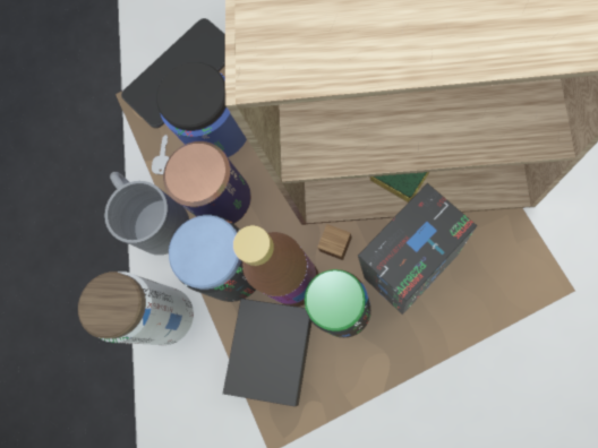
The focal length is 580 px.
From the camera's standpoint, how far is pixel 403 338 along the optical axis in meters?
0.66

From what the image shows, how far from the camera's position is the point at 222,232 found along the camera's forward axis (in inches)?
23.46

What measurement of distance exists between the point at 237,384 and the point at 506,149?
37.9 cm

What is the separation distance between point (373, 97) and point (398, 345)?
287 mm

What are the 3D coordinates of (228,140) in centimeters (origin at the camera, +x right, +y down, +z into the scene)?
(-8.5, -10.1, 69.9)

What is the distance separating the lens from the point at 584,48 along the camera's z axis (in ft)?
1.15

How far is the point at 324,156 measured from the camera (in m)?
0.54

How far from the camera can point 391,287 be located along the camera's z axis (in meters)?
0.53

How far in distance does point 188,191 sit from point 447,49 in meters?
0.34

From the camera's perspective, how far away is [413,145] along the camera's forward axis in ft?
1.73

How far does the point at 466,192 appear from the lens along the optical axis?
68.2 cm

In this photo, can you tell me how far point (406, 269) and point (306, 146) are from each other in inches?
5.79

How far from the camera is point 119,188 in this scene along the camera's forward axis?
669mm

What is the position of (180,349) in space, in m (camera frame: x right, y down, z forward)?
(-0.138, 0.146, 0.698)
